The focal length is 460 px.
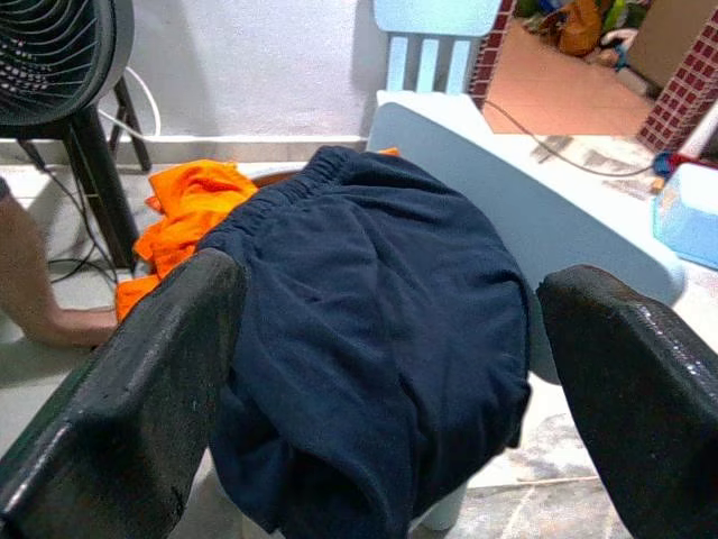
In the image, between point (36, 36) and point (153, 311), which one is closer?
point (153, 311)

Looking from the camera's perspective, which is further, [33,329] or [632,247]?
[33,329]

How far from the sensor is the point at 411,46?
4.246ft

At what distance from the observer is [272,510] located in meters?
0.251

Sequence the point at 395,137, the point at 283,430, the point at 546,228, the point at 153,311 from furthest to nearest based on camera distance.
the point at 395,137, the point at 546,228, the point at 283,430, the point at 153,311

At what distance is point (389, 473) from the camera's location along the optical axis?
0.265m

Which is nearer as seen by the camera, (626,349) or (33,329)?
(626,349)

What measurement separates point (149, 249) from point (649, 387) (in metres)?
0.398

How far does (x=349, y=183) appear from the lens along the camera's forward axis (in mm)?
468

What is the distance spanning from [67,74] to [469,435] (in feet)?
1.765

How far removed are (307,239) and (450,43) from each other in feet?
3.818

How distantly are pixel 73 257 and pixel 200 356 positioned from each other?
49.72 inches

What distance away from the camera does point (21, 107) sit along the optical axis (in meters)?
0.501

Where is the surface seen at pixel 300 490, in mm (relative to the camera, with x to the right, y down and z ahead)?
(-34, 127, 255)

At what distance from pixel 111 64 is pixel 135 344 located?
1.803 ft

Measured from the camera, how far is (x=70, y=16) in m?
0.460

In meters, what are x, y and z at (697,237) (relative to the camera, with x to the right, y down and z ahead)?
(0.995, -0.080, 1.326)

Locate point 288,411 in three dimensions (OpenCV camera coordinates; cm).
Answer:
(-3.9, 8.0, 24.6)

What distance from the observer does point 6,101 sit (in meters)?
0.497

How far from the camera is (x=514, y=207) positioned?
45.1 centimetres

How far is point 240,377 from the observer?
0.828 ft

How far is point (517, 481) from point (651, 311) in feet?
3.056

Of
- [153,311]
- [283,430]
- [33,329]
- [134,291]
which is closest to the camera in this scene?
[153,311]
